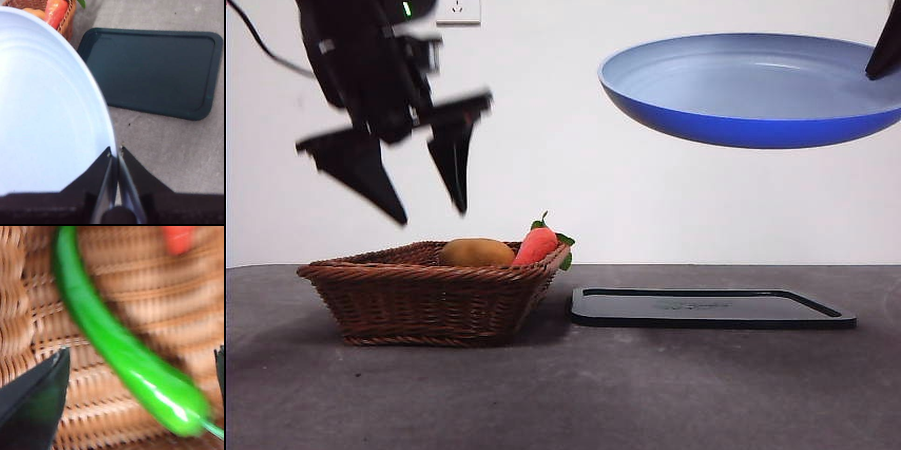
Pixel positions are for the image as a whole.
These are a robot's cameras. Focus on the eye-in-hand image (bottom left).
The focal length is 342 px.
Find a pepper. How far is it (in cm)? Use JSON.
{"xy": [117, 342], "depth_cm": 19.7}
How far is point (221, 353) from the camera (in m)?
0.127
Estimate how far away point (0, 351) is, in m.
0.180
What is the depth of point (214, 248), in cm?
24.3
